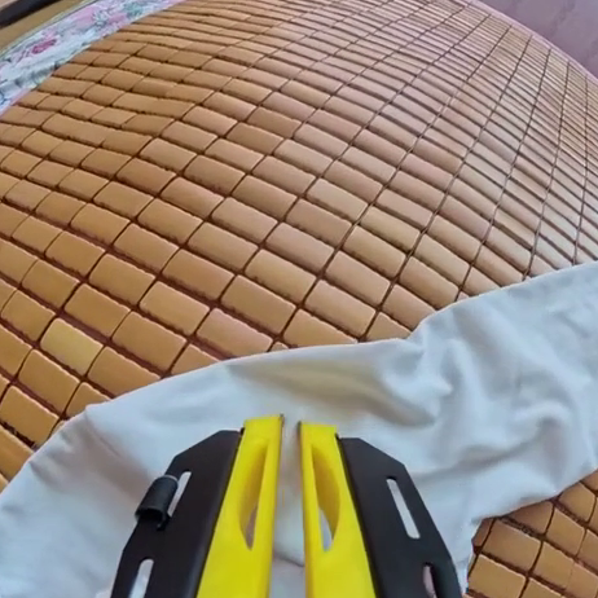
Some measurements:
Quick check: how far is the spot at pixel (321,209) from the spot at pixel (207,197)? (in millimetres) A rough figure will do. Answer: 84
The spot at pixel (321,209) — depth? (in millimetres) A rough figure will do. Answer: 277
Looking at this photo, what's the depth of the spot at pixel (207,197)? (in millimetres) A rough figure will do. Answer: 271
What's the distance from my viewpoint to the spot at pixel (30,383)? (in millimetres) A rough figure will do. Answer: 191
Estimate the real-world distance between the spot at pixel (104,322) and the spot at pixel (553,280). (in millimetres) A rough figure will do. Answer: 347
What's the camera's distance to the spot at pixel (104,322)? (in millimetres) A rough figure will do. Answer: 216
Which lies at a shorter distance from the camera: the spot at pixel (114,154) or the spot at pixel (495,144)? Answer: spot at pixel (114,154)
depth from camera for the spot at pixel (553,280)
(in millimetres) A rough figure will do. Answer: 277
